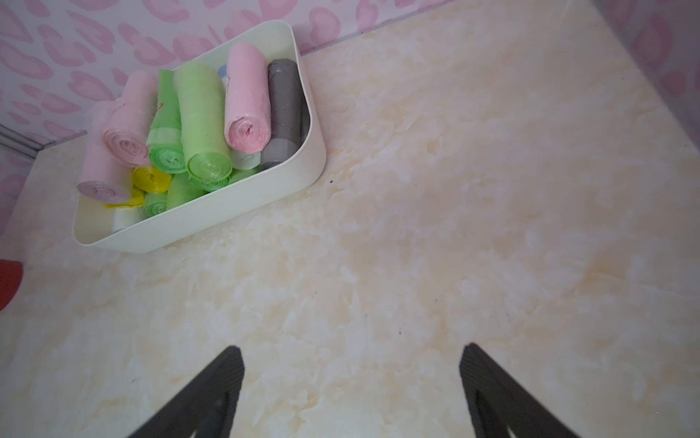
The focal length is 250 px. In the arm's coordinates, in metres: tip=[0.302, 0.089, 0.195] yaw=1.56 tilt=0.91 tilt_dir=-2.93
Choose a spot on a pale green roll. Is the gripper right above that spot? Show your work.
Pale green roll: pixel (156, 199)
Spot straight below the gripper: (395, 345)
Offset right in the image ≈ -0.328 m
Offset up in the image ≈ 0.176 m
Image right, in the arm's axes = (cos(yaw), sin(yaw)) = (cos(1.56), sin(1.56)) = (0.011, 1.000)
Image up, in the arm's axes = (-sin(yaw), cos(yaw)) = (-1.000, 0.011)
Move = offset right × image right + offset up × image up = -0.328 × (0.011, 1.000) + 0.176 × (-1.000, 0.011) = (-0.180, -0.326) m
Target = tip + move = (0.302, 0.089) + (-0.180, -0.326) = (0.122, -0.237) m
Length of the move = √((-0.180)² + (-0.326)²) = 0.372 m
Lined up (within 0.02 m)? 0.372 ≥ 0.02, so no
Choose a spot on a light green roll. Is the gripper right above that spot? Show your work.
Light green roll: pixel (198, 81)
Spot straight below the gripper: (395, 345)
Offset right in the image ≈ -0.198 m
Offset up in the image ≈ 0.263 m
Image right, in the arm's axes = (cos(yaw), sin(yaw)) = (cos(1.56), sin(1.56)) = (0.011, 1.000)
Image up, in the arm's axes = (-sin(yaw), cos(yaw)) = (-1.000, 0.011)
Move = offset right × image right + offset up × image up = -0.198 × (0.011, 1.000) + 0.263 × (-1.000, 0.011) = (-0.265, -0.195) m
Target = tip + move = (0.302, 0.089) + (-0.265, -0.195) = (0.037, -0.106) m
Length of the move = √((-0.265)² + (-0.195)²) = 0.329 m
Lined up (within 0.02 m)? 0.329 ≥ 0.02, so no
